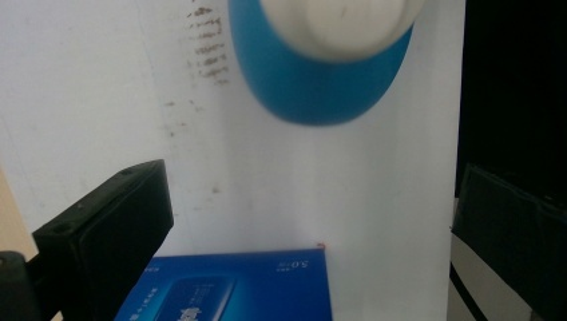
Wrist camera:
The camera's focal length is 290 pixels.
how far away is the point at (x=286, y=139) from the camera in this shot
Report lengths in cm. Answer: Around 30.0 centimetres.
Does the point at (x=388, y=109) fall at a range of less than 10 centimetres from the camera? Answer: No.
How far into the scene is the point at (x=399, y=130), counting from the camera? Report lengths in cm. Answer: I'd estimate 29.1 centimetres.
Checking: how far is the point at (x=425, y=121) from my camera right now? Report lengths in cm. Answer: I'd estimate 28.7 centimetres.
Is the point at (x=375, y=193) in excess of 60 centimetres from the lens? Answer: No.
